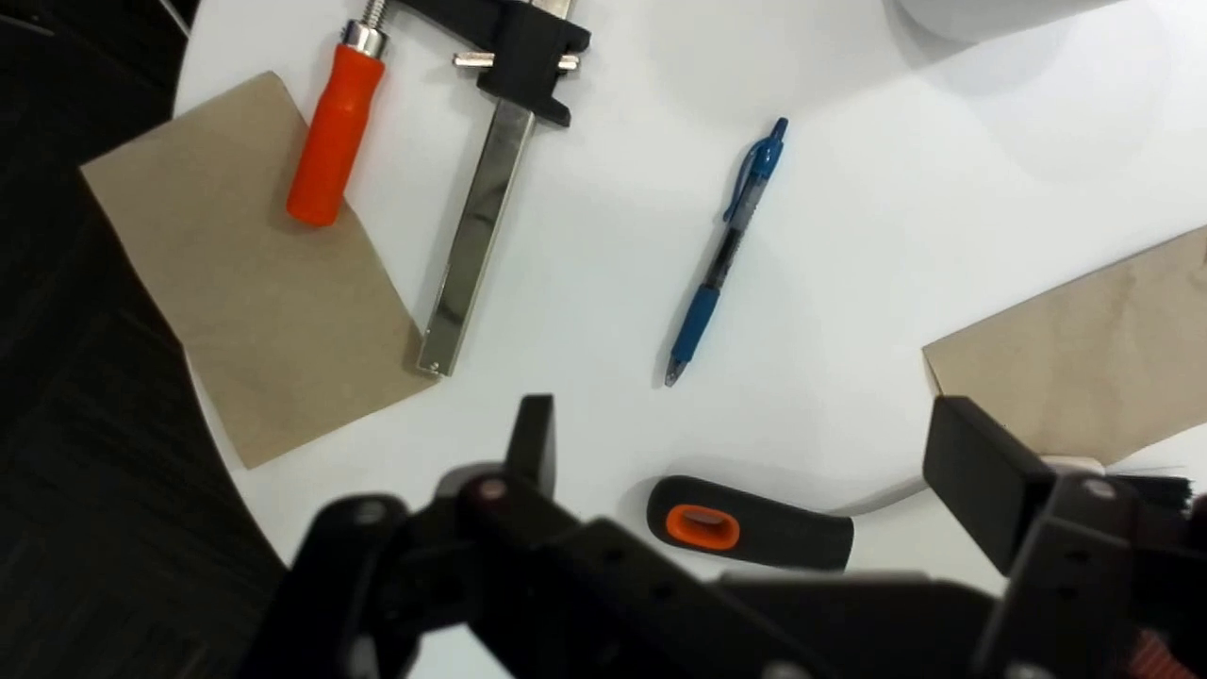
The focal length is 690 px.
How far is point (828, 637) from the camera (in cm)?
8.4
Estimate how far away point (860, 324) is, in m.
0.353
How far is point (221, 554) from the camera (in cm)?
113.8
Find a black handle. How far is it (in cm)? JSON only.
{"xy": [783, 528], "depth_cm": 34.3}
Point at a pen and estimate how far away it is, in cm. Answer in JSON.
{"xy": [725, 256], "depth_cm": 32.8}
